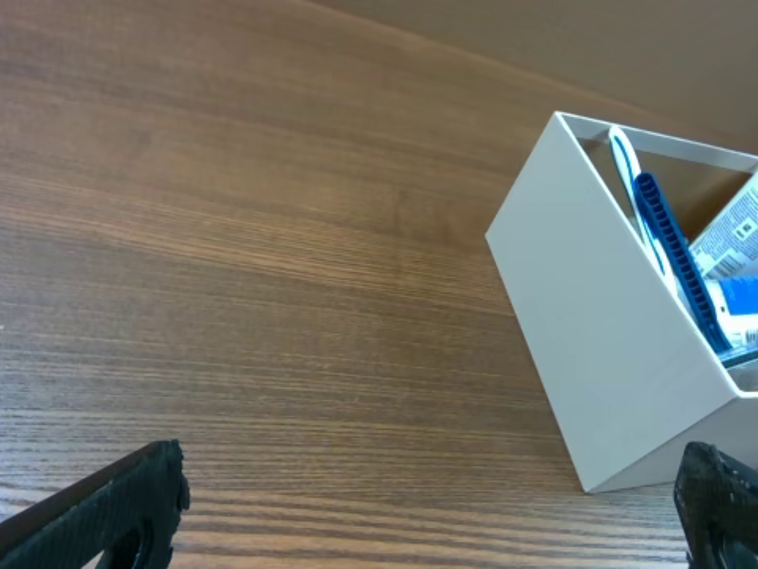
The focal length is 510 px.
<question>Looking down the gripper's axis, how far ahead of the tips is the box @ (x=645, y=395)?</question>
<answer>10.7 centimetres.</answer>
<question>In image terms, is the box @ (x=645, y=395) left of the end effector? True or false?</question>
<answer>False.</answer>
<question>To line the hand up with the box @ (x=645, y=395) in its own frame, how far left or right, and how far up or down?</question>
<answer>9.1 centimetres to the right; 6.8 centimetres down.</answer>
